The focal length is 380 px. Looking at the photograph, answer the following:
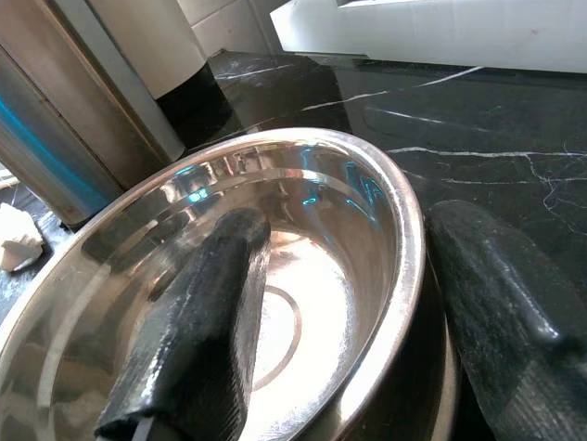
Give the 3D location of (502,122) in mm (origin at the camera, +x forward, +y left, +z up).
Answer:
(200, -114, 54)

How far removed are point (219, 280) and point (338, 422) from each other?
0.033 m

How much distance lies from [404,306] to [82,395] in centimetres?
12.5

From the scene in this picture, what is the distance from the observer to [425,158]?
197 mm

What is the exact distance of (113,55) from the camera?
0.770 feet

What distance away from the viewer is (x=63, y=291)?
14.9 centimetres

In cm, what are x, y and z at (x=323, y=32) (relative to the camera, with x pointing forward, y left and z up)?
(38.0, -3.0, 19.7)

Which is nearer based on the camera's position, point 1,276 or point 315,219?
point 315,219

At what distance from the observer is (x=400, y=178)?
107mm

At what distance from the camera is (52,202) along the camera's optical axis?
249mm

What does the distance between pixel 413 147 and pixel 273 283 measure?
0.114 meters

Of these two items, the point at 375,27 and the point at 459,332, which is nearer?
the point at 459,332

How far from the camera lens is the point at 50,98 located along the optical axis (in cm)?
22.0

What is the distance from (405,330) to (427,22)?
28.1 centimetres

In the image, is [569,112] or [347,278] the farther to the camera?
[569,112]

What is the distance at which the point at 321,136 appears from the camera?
5.44 inches

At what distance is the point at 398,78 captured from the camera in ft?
0.916

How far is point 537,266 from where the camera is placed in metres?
0.064

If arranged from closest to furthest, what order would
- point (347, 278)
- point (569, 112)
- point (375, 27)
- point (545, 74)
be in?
point (347, 278) < point (569, 112) < point (545, 74) < point (375, 27)

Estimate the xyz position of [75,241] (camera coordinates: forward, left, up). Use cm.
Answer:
(15.7, 9.5, -0.9)

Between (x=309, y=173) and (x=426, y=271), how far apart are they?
0.241 ft

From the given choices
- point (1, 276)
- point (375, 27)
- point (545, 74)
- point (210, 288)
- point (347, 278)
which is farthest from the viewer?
point (375, 27)

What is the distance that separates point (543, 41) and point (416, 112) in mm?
89
